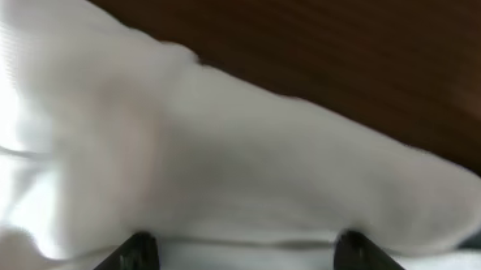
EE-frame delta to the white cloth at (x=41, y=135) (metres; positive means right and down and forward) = [-0.045, -0.025, 0.010]
